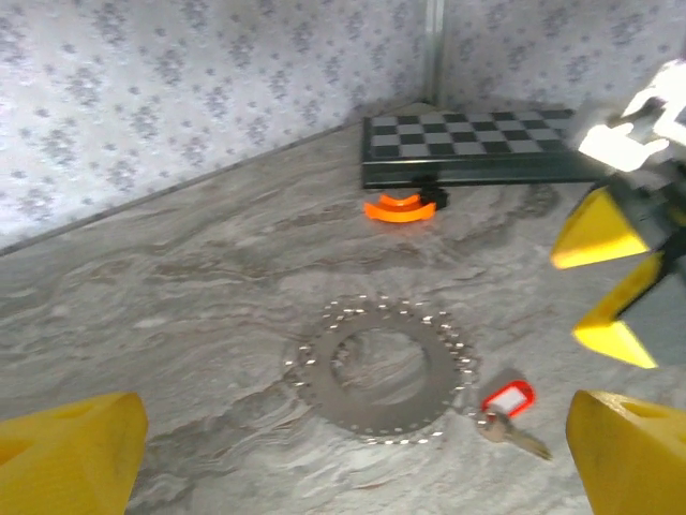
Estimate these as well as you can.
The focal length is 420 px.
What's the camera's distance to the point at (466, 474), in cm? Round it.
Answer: 29cm
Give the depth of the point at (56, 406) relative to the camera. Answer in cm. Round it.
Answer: 36cm
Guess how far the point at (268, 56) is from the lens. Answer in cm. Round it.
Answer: 69cm
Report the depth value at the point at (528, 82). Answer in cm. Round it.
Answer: 78cm
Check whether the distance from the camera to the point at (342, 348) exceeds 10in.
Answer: Yes
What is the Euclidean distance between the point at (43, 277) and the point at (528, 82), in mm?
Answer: 837mm
